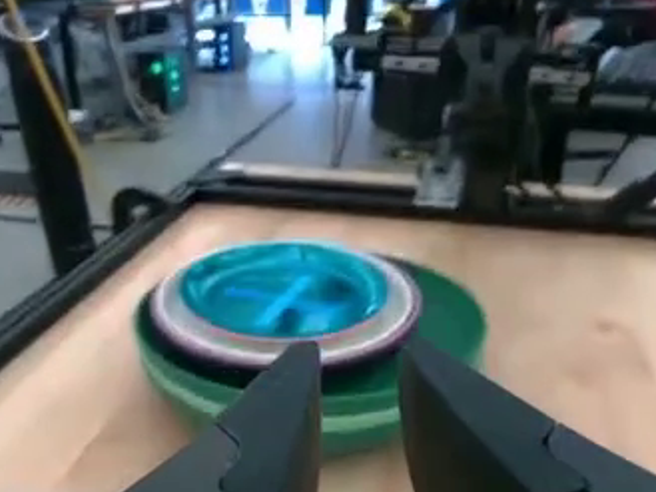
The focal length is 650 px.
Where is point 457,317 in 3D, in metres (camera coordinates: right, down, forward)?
(0.094, 0.053, 0.475)

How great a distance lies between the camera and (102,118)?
15.237ft

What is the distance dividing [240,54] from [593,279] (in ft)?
16.617

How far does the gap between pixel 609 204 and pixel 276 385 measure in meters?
0.724

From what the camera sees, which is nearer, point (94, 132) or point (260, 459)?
point (260, 459)

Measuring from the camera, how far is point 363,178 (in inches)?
35.04

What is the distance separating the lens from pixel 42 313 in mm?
535

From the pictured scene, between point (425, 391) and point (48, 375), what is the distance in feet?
1.475

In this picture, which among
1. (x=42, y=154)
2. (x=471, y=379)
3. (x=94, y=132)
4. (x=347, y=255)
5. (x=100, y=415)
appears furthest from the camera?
(x=94, y=132)

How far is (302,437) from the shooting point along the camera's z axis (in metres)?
0.076

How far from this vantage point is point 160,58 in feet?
15.630

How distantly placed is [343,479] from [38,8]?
4.515 meters

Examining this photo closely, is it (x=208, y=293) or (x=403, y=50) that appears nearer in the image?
(x=208, y=293)

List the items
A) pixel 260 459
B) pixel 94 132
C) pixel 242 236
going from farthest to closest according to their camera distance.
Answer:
pixel 94 132 > pixel 242 236 > pixel 260 459

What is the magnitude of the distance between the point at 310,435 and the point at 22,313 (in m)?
0.514

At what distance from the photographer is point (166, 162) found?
152.97 inches

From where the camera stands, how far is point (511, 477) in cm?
6.3

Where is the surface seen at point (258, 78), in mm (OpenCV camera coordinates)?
(-601, -1417, 5512)

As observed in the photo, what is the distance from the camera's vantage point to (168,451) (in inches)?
15.69

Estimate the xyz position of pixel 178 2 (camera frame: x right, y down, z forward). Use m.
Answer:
(-1.117, -1.803, 4.797)

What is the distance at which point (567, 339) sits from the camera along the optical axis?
1.758 feet

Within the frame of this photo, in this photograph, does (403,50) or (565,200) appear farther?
(565,200)

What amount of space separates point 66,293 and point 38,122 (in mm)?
1079
